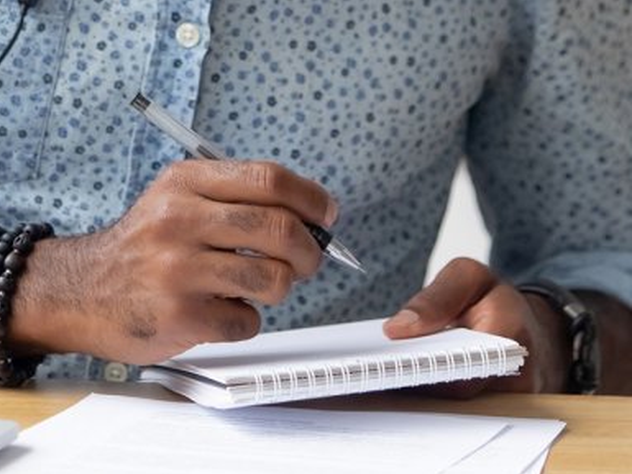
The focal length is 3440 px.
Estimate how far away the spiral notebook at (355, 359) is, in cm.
133.3
